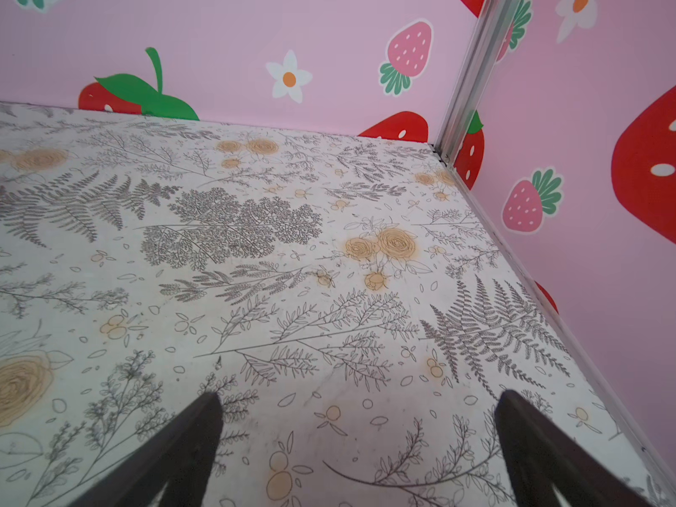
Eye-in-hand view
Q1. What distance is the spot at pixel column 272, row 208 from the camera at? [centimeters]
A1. 30.8 cm

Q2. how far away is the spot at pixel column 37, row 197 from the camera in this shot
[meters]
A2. 0.272 m

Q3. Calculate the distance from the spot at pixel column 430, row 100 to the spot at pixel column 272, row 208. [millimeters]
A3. 319 mm

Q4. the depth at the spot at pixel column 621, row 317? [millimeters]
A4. 238 mm

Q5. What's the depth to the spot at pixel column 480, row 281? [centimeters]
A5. 27.5 cm

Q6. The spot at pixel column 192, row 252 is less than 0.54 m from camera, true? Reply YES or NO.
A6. YES

